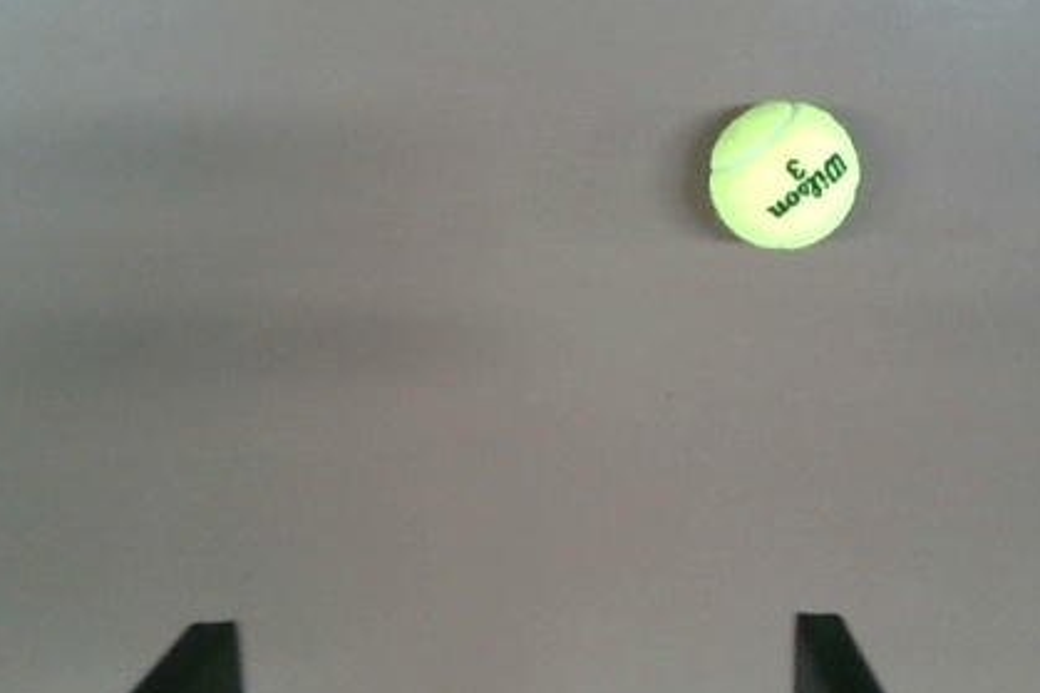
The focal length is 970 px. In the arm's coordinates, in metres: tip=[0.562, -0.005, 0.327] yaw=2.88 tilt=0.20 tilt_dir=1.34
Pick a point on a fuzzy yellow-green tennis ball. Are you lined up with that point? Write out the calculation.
Fuzzy yellow-green tennis ball: at (783, 167)
Spot straight below the gripper: (557, 212)
Error right in the image ≈ 0.100 m
Error up in the image ≈ 0.031 m
Image right, in the arm's axes = (cos(yaw), sin(yaw)) = (cos(2.88), sin(2.88)) = (-0.966, 0.259)
Image up, in the arm's axes = (-sin(yaw), cos(yaw)) = (-0.259, -0.966)
Move = error right * image right + error up * image up = 0.100 * (-0.966, 0.259) + 0.031 * (-0.259, -0.966) = (-0.105, -0.004) m
Goal = tip + move = (0.562, -0.005) + (-0.105, -0.004) = (0.457, -0.009) m
Length of the move = sqrt((-0.105)^2 + (-0.004)^2) = 0.105 m
Lined up (within 0.02 m)? 0.105 >= 0.02, so no
